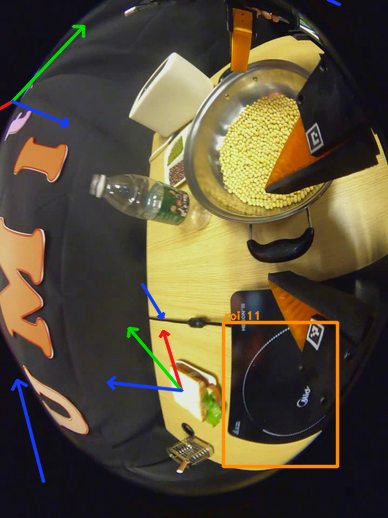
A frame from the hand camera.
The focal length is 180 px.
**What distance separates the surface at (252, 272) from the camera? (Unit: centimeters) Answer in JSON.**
{"value_cm": 23.8}

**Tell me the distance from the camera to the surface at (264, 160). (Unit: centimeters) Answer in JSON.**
{"value_cm": 19.9}

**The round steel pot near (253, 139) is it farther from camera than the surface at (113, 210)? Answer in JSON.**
{"value": false}

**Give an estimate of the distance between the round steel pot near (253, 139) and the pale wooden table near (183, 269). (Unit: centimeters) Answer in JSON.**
{"value_cm": 29.5}

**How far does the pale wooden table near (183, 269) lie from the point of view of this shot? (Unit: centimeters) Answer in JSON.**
{"value_cm": 36.4}

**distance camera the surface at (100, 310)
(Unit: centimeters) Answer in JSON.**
{"value_cm": 37.0}

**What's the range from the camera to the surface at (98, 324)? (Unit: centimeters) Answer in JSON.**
{"value_cm": 35.7}

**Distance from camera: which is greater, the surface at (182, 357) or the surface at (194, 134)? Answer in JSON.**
{"value": "surface at (182, 357)"}

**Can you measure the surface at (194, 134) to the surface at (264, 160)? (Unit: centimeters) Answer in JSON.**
{"value_cm": 14.1}

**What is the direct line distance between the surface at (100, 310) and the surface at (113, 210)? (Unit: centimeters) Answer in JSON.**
{"value_cm": 28.2}

